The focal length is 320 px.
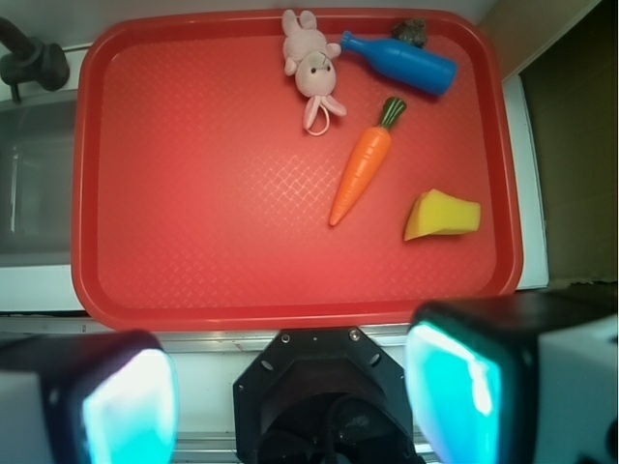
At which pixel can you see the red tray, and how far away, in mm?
[193, 314], 271 mm

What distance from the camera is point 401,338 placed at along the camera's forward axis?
0.918 feet

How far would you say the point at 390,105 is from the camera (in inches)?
10.52

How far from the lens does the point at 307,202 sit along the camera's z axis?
286mm

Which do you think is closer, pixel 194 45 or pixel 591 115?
pixel 591 115

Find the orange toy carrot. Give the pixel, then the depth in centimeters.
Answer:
(363, 172), 26.7 centimeters

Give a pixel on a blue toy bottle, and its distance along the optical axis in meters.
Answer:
(406, 63), 0.268 meters

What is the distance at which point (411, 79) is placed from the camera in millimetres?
277

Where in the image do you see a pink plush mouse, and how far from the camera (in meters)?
(313,69), 0.263 meters

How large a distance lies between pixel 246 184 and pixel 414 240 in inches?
6.29

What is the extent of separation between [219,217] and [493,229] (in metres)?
0.253

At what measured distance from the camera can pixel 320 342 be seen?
10.57 inches

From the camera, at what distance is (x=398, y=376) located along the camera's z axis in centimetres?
26.7

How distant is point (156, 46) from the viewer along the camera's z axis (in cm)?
29.5

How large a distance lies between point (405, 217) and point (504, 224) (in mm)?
91

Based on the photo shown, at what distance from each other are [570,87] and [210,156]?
1.066ft

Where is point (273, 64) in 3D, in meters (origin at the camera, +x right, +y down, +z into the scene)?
(-0.019, -0.162, 0.294)

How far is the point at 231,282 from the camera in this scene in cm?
28.0

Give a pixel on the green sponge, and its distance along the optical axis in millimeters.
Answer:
(441, 215), 256 millimeters

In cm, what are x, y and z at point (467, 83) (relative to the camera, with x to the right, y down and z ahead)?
(16.9, -14.9, 29.7)
